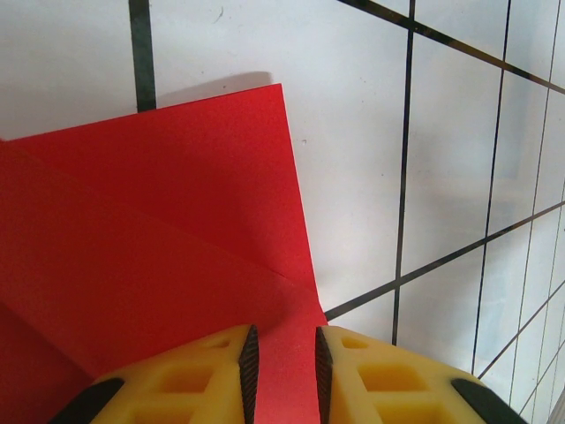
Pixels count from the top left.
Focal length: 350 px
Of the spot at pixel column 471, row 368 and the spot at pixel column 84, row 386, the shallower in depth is the spot at pixel column 84, row 386.
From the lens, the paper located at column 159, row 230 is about 7.2 cm away.
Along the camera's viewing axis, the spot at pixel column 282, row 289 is 9.7 cm out.
